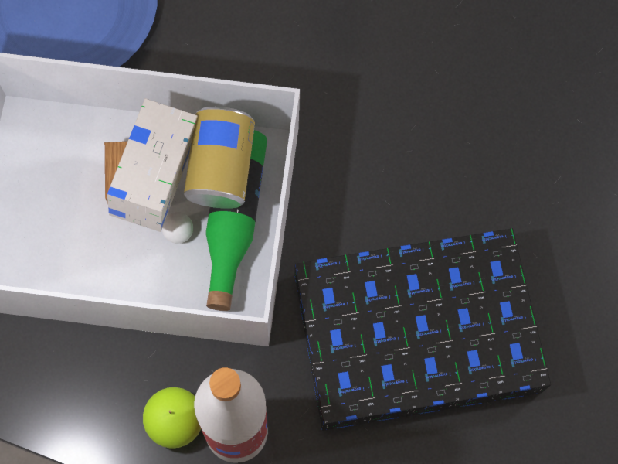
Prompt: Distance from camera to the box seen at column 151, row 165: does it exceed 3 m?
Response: No

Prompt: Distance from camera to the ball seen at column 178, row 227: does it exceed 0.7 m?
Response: Yes

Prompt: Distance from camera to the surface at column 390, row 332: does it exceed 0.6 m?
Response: Yes

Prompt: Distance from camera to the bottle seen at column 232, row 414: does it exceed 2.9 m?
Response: No

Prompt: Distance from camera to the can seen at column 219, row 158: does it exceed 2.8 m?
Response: No

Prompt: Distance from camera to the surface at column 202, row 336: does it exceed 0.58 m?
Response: Yes

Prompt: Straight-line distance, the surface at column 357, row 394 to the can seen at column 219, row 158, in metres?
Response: 0.32

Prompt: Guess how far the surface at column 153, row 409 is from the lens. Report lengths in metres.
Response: 1.33

